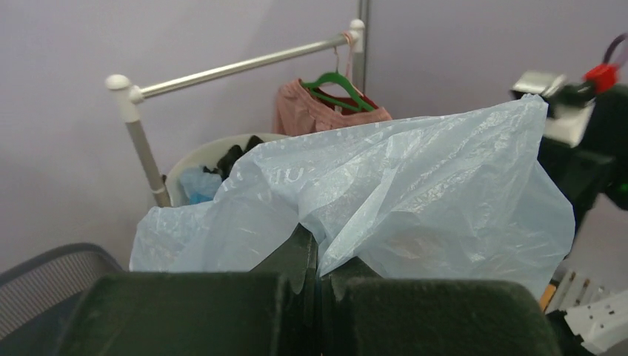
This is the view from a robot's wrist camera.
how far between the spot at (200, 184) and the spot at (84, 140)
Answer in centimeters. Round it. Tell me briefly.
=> The spot at (200, 184) and the spot at (84, 140) sit about 23 cm from each other.
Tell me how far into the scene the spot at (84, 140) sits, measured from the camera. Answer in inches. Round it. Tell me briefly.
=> In this image, the depth of the spot at (84, 140) is roughly 24 in.
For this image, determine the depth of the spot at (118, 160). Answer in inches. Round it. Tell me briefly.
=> From the lens, the spot at (118, 160) is about 26 in away.
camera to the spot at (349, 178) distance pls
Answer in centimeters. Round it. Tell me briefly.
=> In this image, the depth of the spot at (349, 178) is roughly 11 cm.
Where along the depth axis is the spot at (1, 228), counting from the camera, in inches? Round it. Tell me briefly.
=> The camera sees the spot at (1, 228) at a depth of 22 in.
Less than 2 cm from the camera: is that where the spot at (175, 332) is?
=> no
